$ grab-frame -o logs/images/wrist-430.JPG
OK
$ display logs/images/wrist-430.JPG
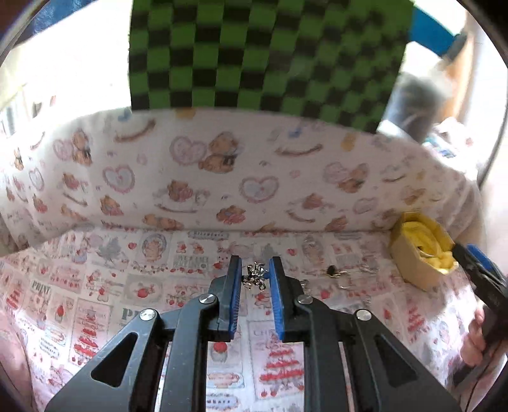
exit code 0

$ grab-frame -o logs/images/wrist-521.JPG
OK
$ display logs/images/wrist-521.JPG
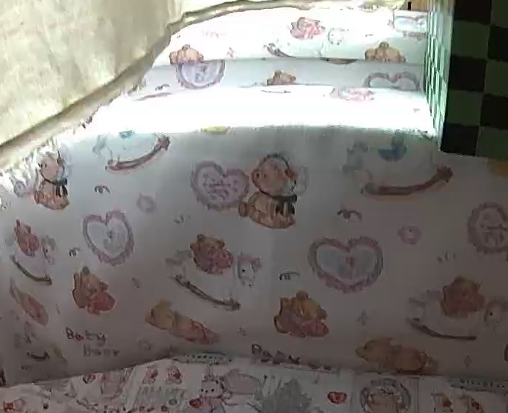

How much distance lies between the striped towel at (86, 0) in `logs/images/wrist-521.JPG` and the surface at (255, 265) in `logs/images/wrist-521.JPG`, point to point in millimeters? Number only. 162
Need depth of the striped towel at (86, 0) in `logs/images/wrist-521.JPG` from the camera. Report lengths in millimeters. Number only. 106
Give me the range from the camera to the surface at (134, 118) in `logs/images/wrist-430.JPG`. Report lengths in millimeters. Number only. 114
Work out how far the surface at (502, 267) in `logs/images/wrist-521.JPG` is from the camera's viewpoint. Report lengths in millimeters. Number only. 194
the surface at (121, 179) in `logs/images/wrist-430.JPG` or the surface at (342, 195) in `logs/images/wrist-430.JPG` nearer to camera surface at (121, 179) in `logs/images/wrist-430.JPG`
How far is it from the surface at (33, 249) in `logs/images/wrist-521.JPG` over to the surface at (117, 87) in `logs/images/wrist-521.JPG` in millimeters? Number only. 195
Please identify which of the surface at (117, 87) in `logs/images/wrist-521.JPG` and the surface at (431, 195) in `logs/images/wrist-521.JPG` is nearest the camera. surface at (117, 87) in `logs/images/wrist-521.JPG`
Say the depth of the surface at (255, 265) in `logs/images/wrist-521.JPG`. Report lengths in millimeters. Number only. 235
